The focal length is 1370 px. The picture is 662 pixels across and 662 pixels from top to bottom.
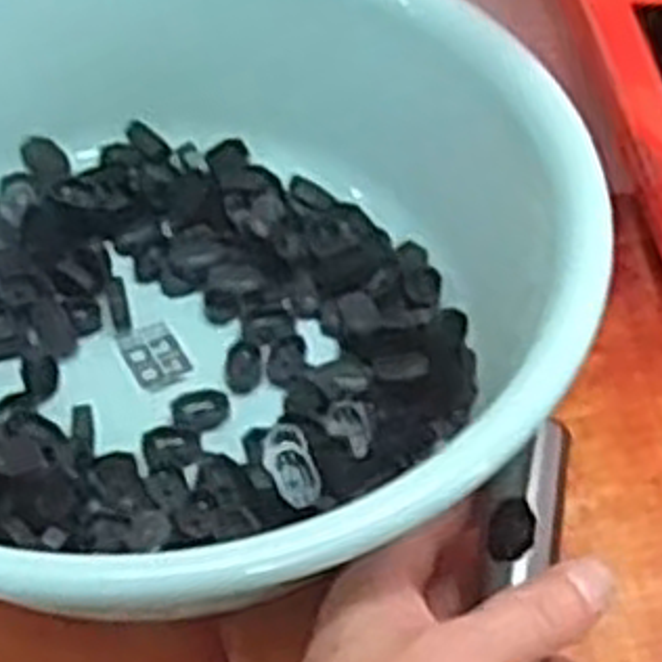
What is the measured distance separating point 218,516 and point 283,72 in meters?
0.20

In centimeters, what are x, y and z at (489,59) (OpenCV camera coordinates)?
(5.6, -9.5, 50.7)

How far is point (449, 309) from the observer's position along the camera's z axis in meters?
0.53

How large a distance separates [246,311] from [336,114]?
0.09 m

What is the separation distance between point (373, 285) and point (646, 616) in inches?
6.50

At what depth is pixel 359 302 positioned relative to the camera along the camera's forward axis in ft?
1.75

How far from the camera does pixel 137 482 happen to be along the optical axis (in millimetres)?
485

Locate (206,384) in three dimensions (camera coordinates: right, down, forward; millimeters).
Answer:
(-47, 20, 518)

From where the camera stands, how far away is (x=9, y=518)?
1.492 feet

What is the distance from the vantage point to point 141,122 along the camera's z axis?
58.7cm

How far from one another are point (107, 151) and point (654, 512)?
267mm

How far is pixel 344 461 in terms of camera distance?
471 millimetres

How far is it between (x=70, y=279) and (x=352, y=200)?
12.0cm

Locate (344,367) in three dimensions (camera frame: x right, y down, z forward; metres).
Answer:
(0.005, 0.014, 0.521)

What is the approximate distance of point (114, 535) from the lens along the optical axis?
464mm

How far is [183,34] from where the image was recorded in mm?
581

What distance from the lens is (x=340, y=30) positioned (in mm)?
548

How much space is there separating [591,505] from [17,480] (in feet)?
0.67
